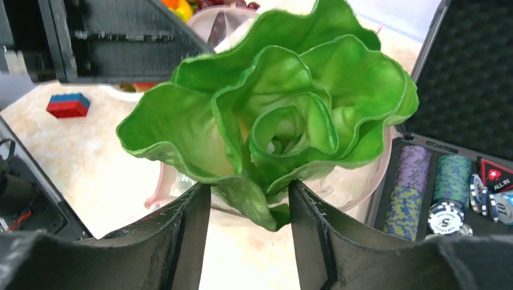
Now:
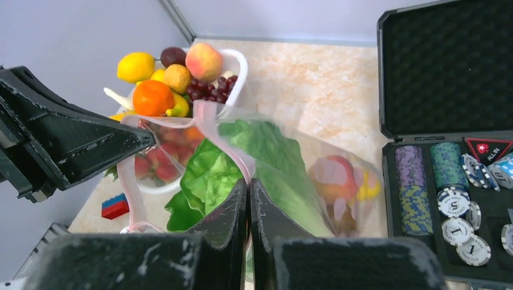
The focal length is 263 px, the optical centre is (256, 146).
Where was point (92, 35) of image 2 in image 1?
out of view
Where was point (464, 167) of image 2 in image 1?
[471, 186]
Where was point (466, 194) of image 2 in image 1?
[462, 214]
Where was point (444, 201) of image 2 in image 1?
[437, 215]
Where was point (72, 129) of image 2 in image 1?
moved
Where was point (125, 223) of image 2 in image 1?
[74, 128]
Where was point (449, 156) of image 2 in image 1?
[460, 170]
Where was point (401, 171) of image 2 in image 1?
[404, 170]
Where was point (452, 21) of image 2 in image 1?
out of view
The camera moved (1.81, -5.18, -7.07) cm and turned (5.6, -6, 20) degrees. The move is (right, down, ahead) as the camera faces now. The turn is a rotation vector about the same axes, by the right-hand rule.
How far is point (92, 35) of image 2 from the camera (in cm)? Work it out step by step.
Match in image 1: out of view, so can't triangulate
Depth by eye ≈ 68.8 cm
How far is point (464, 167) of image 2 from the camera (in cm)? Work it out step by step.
Match in image 1: (471, 186)
Lens distortion: small
With the camera's turn undone = (471, 186) rotated by (-5.6, 6, -20) degrees = (528, 128)
Disparity in x = 528 - 464 = 64 px
Pixels from centre = 528 - 256 = 272 px
Depth = (focal length × move right - pixels from centre × move ahead) / disparity = (263 × 1.81 - 272 × (-7.07)) / 64 = (476.03 - (-1923.04)) / 64 = 2399.07 / 64 = 37.5 cm
